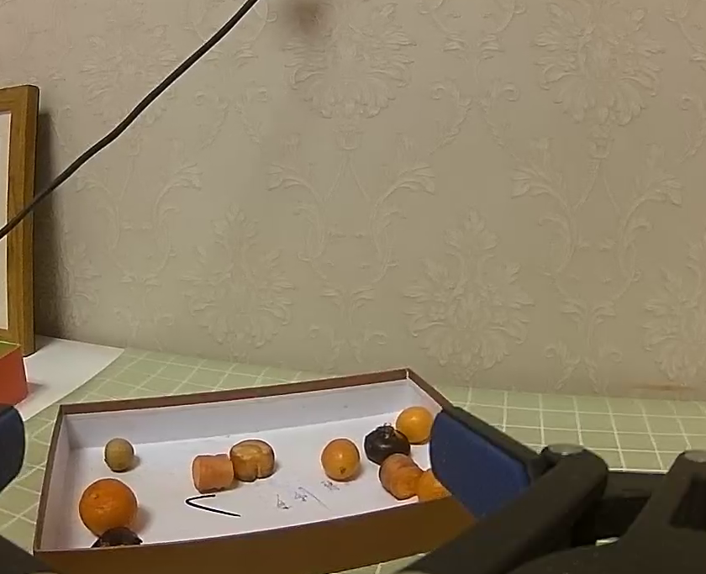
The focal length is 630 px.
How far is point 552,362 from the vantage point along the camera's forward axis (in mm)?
664

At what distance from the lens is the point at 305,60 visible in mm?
640

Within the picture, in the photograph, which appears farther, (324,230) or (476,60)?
(324,230)

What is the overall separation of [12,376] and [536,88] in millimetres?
616

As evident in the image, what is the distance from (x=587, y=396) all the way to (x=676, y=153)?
0.877 feet

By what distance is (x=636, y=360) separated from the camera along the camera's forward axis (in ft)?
2.103

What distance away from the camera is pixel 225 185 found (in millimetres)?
696

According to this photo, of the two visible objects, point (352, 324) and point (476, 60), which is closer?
point (476, 60)

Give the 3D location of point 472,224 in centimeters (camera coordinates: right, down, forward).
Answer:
(12.6, -6.3, 64.8)

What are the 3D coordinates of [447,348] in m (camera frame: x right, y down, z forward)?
(0.105, 0.067, 0.687)

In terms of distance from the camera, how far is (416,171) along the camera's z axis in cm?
64.8

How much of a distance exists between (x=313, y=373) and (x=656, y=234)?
0.417m

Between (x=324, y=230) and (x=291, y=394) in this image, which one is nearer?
(x=291, y=394)

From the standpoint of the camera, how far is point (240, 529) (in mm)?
422

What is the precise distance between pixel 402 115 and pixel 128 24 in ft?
1.134

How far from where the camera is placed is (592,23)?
1.858 feet

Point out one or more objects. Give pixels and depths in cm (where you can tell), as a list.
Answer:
- white floor (268, 512): 44.6 cm
- black cable (111, 136)

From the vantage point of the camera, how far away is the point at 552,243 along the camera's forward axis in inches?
24.96
